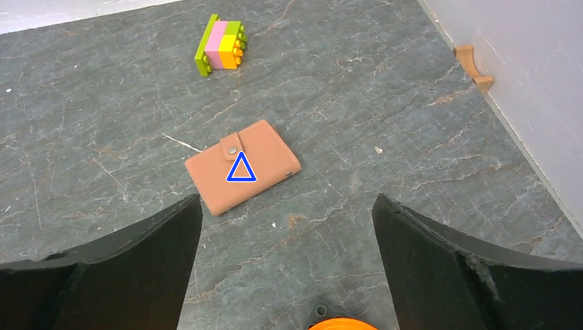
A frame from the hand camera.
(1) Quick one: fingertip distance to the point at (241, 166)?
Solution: 17 centimetres
